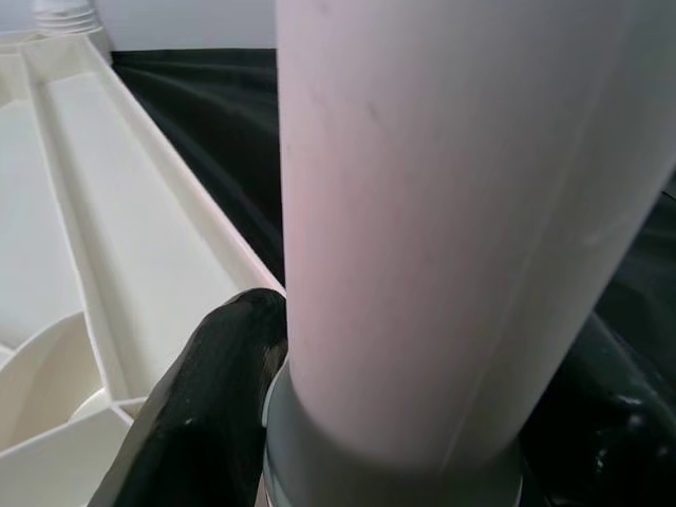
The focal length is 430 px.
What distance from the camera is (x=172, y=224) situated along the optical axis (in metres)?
0.207

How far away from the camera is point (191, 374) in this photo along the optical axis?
6.1 centimetres

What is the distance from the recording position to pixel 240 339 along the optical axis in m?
0.067

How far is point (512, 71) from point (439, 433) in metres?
0.043

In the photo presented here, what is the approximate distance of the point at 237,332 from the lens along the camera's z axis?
0.224 ft

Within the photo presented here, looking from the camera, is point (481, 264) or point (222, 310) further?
point (222, 310)

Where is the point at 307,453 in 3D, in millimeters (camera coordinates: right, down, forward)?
(-4, 30, 62)

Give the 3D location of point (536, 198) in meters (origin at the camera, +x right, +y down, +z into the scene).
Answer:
(0.022, -0.005, 0.046)

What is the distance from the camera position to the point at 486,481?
0.062 m

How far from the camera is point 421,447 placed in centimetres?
5.6

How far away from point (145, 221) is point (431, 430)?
0.192 meters

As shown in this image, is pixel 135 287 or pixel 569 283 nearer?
pixel 569 283

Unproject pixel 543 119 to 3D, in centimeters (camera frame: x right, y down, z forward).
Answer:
(2.0, -1.3, 4.2)

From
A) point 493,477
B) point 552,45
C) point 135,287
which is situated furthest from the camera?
point 135,287

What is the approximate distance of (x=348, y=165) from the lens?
5.0cm

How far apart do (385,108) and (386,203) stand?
0.035ft

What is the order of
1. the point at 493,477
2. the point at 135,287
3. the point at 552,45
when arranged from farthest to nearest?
the point at 135,287, the point at 493,477, the point at 552,45

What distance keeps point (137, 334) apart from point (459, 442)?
131mm

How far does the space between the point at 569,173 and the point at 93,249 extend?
200 mm

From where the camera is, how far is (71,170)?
9.75 inches

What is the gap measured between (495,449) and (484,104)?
47 mm

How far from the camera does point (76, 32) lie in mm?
355
